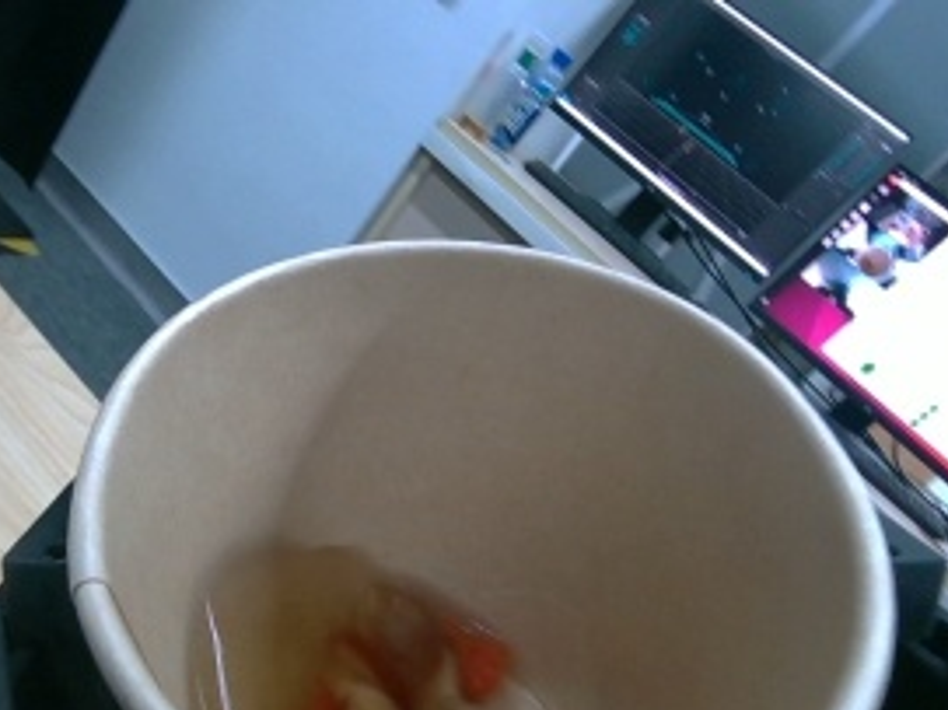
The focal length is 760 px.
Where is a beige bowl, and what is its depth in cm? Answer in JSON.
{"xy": [467, 410], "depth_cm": 11.7}
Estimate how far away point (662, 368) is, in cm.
9.5
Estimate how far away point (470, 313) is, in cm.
10.6
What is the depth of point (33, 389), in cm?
44.8
